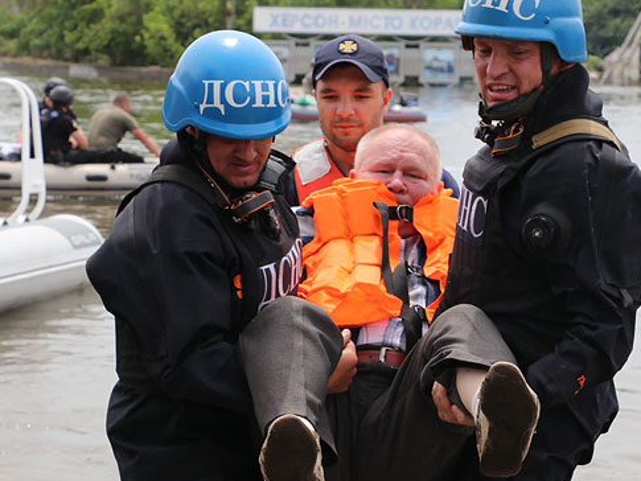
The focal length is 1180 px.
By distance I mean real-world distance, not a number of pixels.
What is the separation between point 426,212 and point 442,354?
89 centimetres

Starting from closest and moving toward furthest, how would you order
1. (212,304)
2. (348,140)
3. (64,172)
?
(212,304), (348,140), (64,172)

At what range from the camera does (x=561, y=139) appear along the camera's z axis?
8.95 feet

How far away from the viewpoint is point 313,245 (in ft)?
11.0

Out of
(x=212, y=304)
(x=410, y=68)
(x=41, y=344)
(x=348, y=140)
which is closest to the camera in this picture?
(x=212, y=304)

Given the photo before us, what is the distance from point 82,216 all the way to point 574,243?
37.4 feet

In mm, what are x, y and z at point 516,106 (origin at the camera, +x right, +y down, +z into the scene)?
(469, -322, 2829)

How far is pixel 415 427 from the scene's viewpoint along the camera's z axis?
2.83 m

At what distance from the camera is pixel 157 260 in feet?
8.46

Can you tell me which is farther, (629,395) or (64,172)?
(64,172)

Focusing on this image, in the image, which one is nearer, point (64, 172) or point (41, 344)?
point (41, 344)

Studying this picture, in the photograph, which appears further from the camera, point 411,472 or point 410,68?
point 410,68

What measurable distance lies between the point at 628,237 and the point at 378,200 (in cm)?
89

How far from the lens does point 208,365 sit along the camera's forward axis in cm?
261

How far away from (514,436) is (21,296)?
6823mm

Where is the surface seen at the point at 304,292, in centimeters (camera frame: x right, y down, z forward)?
(-4, 14, 316)

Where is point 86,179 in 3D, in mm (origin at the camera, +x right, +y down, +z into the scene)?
(-2878, -757, 14682)

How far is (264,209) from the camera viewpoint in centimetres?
280

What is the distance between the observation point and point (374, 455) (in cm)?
291

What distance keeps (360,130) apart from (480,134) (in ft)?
3.91

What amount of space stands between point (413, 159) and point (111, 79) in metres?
62.4

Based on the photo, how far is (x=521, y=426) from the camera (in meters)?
2.47

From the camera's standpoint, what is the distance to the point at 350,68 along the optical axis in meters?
4.18
